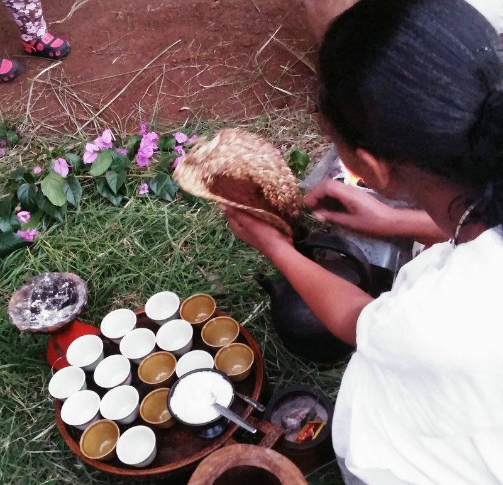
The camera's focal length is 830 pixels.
The depth of the clay pot seen at 300,315 is 150 cm.
The wooden bowl seen at 177,436 is approximately 34 cm in width.
The breadth of the bowl of white sugar seen at 201,401 is about 12 cm.
